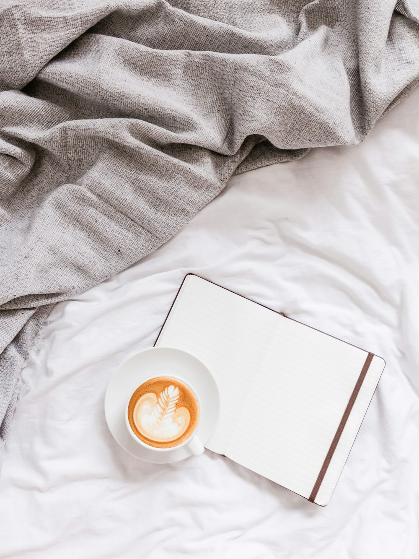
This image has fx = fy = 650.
[request] What distance separates the open notebook seen at (275,386) from the camera, in mm?
[reply] 851mm
[request] What depth would a depth sensor at the camera report for the saucer seen at (160,368), in mm?
[reply] 842mm
[request] How much jaw opening does the white ceramic cup seen at (187,443) require, in mm?
[reply] 92mm
[request] Report the longest visible dimension of the brown elastic band seen at (341,427). Answer in mm.
[reply] 205mm
